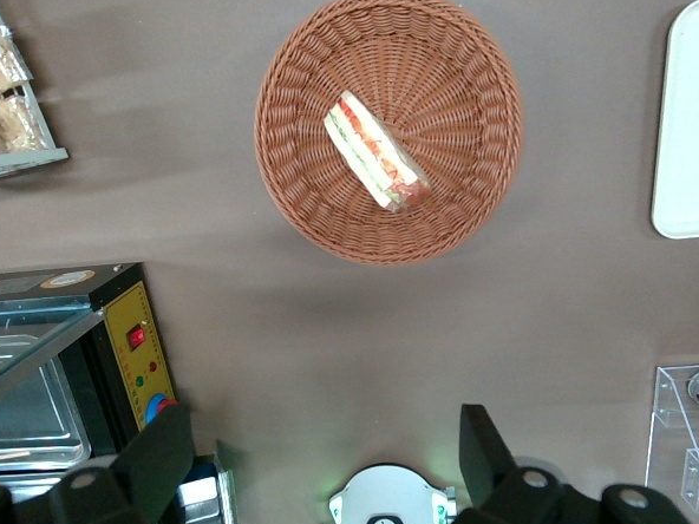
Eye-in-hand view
- How far away from the viewer does the surface at [423, 323] sit (cm)? Round it.
= 63
- Where in the image can you see a sandwich? Answer 'null' if you can't see it.
= [374, 152]
